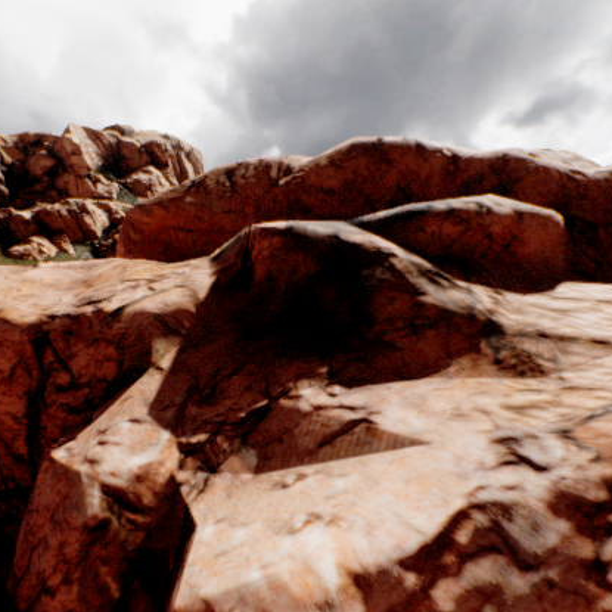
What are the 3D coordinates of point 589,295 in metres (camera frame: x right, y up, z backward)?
(8.26, 0.20, -15.44)

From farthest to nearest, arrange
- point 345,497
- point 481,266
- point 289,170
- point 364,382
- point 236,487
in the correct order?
point 289,170, point 481,266, point 364,382, point 236,487, point 345,497

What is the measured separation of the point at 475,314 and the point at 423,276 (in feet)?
6.62

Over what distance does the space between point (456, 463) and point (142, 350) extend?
9.31 m

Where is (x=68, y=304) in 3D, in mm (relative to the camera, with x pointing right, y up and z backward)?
(-8513, 59, -15981)

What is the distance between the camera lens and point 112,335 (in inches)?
558

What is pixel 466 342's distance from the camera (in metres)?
12.8

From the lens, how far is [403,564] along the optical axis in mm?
6535

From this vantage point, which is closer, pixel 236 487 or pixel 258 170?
pixel 236 487

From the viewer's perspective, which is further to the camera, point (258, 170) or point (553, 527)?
point (258, 170)

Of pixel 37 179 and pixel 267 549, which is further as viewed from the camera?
pixel 37 179

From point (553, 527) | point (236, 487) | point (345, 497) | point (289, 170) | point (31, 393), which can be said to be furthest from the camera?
point (289, 170)

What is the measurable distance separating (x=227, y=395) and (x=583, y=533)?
8.28 meters

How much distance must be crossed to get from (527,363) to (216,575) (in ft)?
28.5

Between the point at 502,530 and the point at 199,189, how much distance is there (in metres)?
21.1

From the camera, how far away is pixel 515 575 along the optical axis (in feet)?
21.3

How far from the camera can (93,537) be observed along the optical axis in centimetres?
904

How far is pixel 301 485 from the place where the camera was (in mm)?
9490

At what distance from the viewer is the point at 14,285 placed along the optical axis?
16879 millimetres

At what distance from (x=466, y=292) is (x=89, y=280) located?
1372cm

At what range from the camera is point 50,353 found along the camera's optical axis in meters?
14.5

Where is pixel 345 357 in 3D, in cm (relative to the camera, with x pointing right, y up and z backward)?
(104, -147, -1328)

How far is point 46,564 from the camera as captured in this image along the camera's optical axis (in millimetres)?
9183
